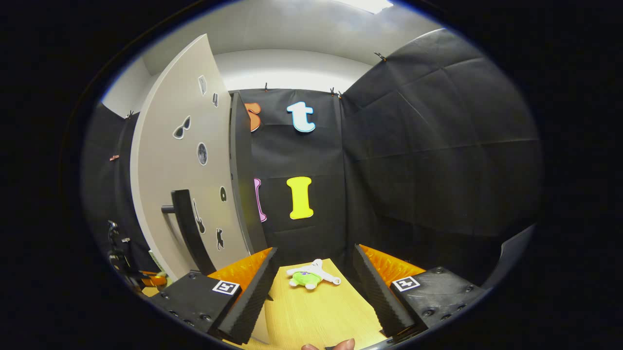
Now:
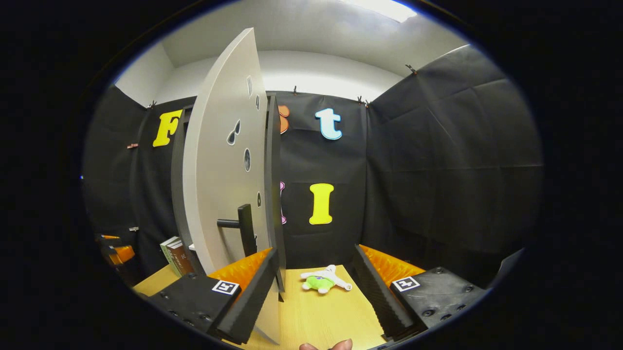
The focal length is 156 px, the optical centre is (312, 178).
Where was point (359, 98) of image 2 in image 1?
[331, 90]
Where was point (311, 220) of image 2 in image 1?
[292, 215]
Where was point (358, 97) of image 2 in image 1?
[331, 89]
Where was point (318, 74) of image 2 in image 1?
[289, 69]
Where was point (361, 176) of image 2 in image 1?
[339, 167]
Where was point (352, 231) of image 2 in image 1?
[335, 223]
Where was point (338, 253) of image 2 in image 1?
[323, 247]
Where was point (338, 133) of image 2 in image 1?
[312, 125]
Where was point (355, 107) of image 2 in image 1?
[328, 99]
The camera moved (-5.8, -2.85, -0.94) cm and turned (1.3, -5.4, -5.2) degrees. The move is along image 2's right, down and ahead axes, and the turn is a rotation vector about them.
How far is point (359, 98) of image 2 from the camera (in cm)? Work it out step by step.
Same point in image 1: (331, 90)
Lens distortion: too large to triangulate
Estimated depth ≈ 116.9 cm
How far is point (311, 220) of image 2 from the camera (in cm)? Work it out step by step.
Same point in image 1: (292, 215)
Lens distortion: too large to triangulate
Estimated depth ≈ 101.6 cm
